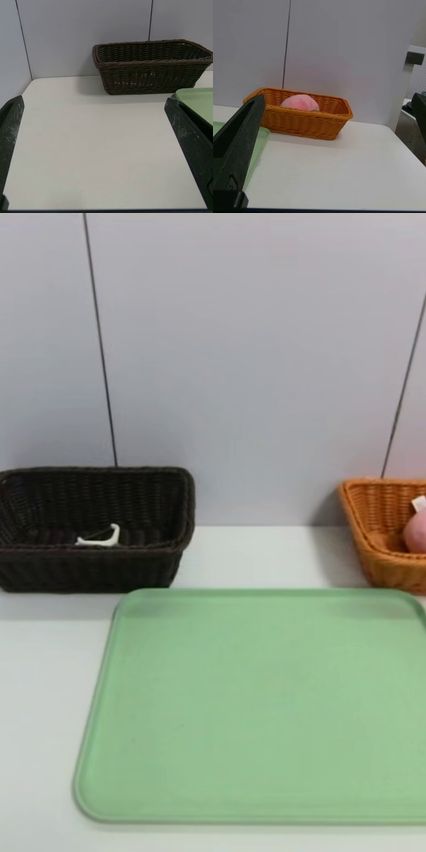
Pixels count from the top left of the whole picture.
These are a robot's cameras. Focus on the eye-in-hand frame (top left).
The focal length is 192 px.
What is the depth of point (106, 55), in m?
0.609
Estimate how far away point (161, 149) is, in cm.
33.0
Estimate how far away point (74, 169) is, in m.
0.307
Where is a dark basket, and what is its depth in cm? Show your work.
Position in the image: (151, 74)
Opposite edges: (98, 70), (211, 64)
Apparent span = sqrt((211 - 98)**2 + (70 - 64)**2) = 113 px
Real span ~ 25.8 cm
Depth = focal length * real span / apparent span = 192 * 25.8 / 113 = 43.8 cm
